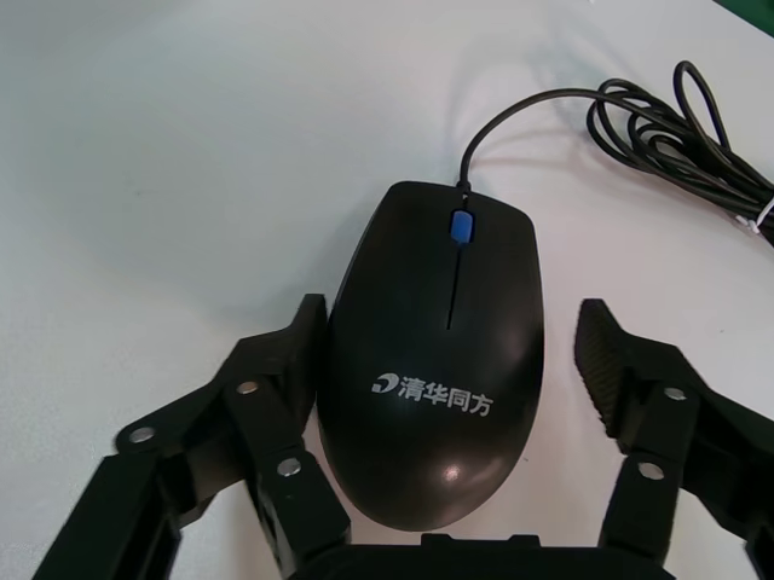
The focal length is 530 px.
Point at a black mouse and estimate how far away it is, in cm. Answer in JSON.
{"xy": [431, 389], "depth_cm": 12.4}
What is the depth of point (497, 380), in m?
0.13
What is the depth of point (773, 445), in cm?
9.6
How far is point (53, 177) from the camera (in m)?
0.17
